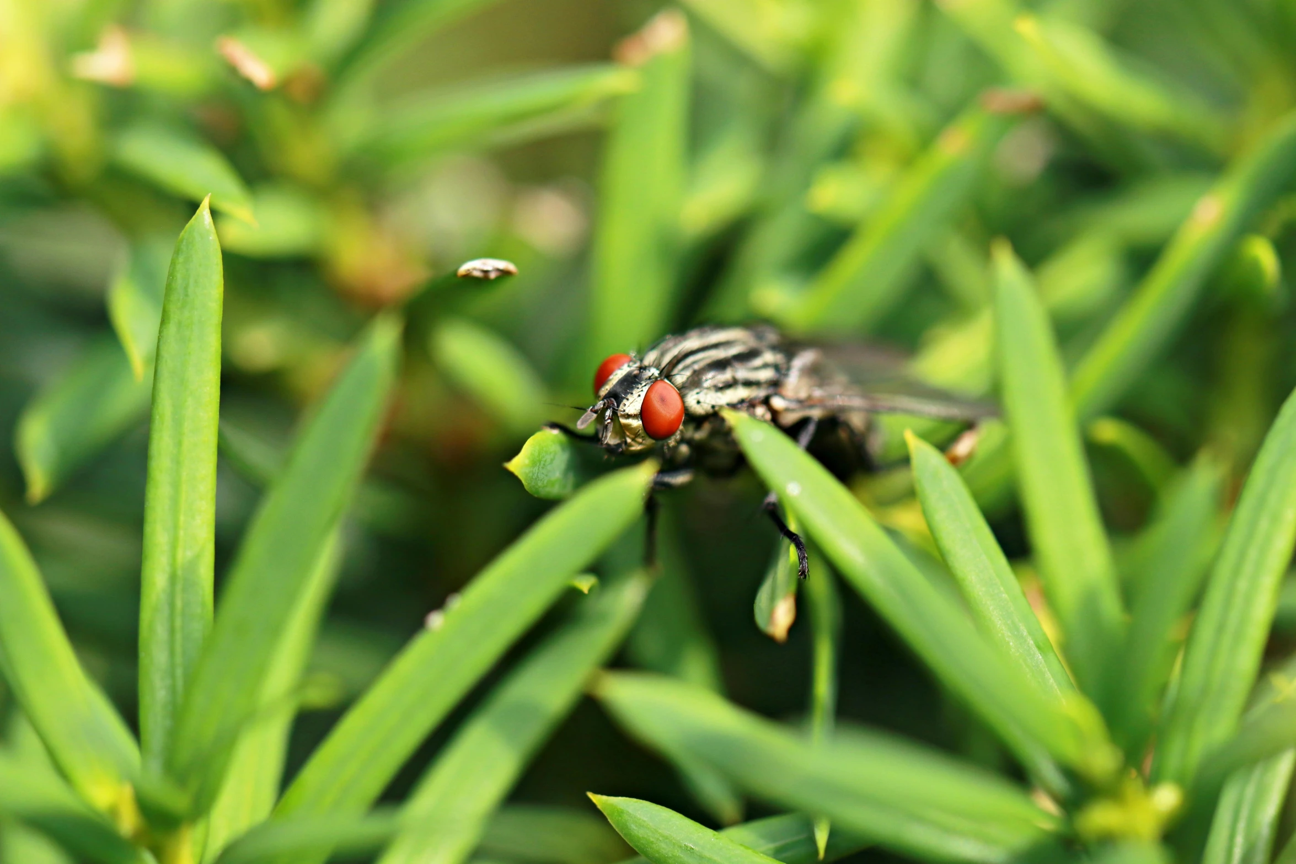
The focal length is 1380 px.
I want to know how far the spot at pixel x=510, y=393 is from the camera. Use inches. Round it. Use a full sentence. The range from the camera to the spot at pixel x=510, y=393 is 2 inches.
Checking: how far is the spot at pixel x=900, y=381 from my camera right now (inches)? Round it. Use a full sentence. Measured from the camera, the spot at pixel x=900, y=381 is 2 inches away.
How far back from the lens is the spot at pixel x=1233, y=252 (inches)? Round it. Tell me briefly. The spot at pixel x=1233, y=252 sits 2 inches from the camera.
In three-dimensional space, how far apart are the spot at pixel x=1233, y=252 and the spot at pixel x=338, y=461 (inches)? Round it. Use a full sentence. The spot at pixel x=1233, y=252 and the spot at pixel x=338, y=461 are 1 inch apart.
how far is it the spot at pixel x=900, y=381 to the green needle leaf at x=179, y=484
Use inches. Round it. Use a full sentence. The distance from the spot at pixel x=900, y=381 to the green needle leaf at x=179, y=484 is 1 inch.
